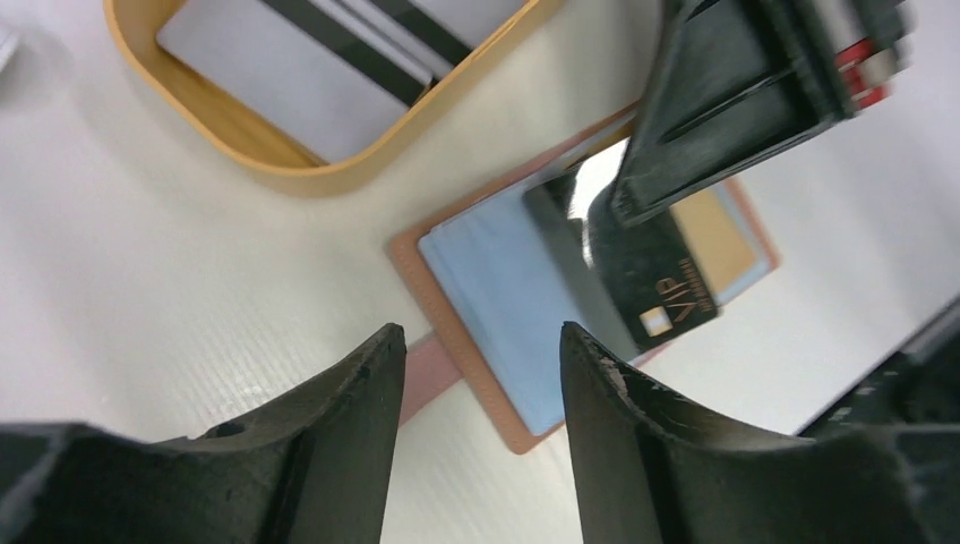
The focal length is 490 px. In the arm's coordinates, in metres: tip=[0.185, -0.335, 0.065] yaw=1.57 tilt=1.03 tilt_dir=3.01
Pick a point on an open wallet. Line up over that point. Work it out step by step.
Open wallet: at (428, 365)
Going straight down, the gripper lands at: (455, 336)
Gap right in the image ≈ -0.010 m
Gap up in the image ≈ -0.012 m
Image right, in the arm's axes = (cos(yaw), sin(yaw)) = (cos(1.57), sin(1.57)) = (0.001, 1.000)
Image up, in the arm's axes = (-sin(yaw), cos(yaw)) = (-1.000, 0.001)
Move = gap right × image right + gap up × image up = -0.010 × (0.001, 1.000) + (-0.012) × (-1.000, 0.001) = (0.012, -0.010) m
New position = tip + move = (0.185, -0.335) + (0.012, -0.010) = (0.197, -0.345) m
Length of the move = √(0.012² + (-0.010)²) = 0.016 m
Lined up before moving (within 0.02 m)? 0.016 < 0.02, so yes
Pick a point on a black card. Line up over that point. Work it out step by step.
Black card: at (634, 273)
Going straight down, the gripper lands at: (455, 336)
Gap right in the image ≈ 0.076 m
Gap up in the image ≈ 0.026 m
Image right, in the arm's axes = (cos(yaw), sin(yaw)) = (cos(1.57), sin(1.57)) = (0.001, 1.000)
Image up, in the arm's axes = (-sin(yaw), cos(yaw)) = (-1.000, 0.001)
Move = gap right × image right + gap up × image up = 0.076 × (0.001, 1.000) + 0.026 × (-1.000, 0.001) = (-0.026, 0.076) m
New position = tip + move = (0.185, -0.335) + (-0.026, 0.076) = (0.159, -0.259) m
Length of the move = √((-0.026)² + 0.076²) = 0.080 m
Lined up before moving (within 0.02 m)? 0.080 ≥ 0.02, so no
